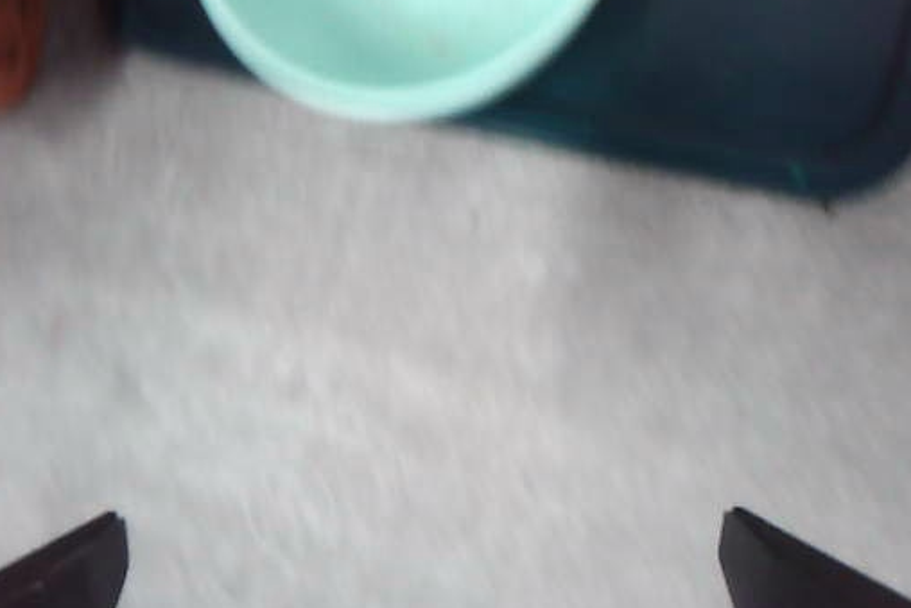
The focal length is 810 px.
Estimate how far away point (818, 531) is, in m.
0.238
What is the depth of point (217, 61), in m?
0.277
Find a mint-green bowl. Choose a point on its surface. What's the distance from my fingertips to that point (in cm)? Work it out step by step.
Where the fingertips would meet: at (429, 536), depth: about 12.3 cm
Mint-green bowl: at (375, 17), depth: about 25.6 cm
Ahead = object depth - fingertip depth = 25.6 - 12.3 = 13.3 cm
Right of the fingertips: about -1.6 cm
Down from the fingertips: about -13.2 cm
Straight-line distance = sqrt(ahead^2 + right^2 + down^2) = sqrt(13.3^2 + (-1.6)^2 + (-13.2)^2) = 18.8 cm
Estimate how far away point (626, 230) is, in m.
0.249
